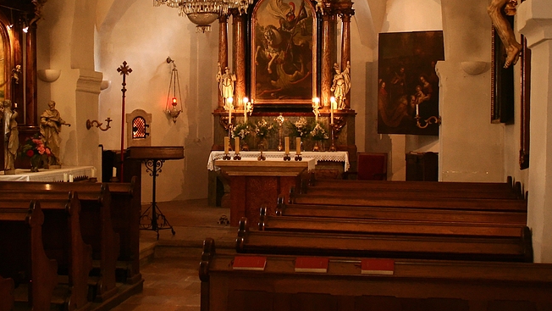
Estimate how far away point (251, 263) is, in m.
3.932
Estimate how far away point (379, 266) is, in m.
3.809
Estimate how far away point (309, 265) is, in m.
3.871
